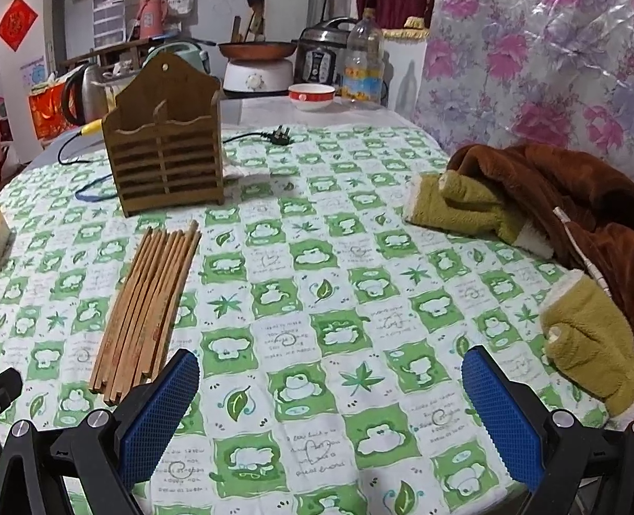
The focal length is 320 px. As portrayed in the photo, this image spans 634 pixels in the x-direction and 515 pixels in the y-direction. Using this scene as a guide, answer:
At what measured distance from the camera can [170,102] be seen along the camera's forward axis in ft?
1.14

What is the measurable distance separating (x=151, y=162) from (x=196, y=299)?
188 mm

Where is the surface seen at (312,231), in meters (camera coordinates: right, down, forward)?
(-0.005, -0.029, 0.359)

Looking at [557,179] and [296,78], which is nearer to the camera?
[557,179]

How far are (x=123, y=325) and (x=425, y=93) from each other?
0.80 metres

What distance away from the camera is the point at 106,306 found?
0.859 ft

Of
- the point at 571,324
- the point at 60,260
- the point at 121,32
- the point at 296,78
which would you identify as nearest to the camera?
the point at 571,324

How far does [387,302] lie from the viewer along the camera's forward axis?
11.25 inches

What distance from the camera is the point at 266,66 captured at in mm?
820

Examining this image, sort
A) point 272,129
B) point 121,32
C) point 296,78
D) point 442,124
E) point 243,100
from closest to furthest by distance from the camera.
point 272,129
point 442,124
point 243,100
point 296,78
point 121,32

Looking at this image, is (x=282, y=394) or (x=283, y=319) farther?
(x=283, y=319)

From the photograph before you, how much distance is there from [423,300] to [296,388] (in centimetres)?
14.5

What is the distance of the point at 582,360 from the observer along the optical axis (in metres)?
0.19

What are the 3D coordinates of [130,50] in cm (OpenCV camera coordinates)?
(-121.6, -132.0, 148.4)

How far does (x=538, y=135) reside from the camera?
1.407 feet

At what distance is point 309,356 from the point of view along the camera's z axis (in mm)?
239

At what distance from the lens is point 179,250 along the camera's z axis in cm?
32.4

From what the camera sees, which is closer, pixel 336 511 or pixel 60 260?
pixel 336 511

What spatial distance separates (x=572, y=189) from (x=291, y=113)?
2.071ft

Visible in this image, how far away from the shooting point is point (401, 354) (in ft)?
0.80

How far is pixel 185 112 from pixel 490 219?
0.41m

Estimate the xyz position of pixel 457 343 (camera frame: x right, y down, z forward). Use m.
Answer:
(0.119, 0.074, 0.249)

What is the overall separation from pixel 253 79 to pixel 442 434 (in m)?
0.95
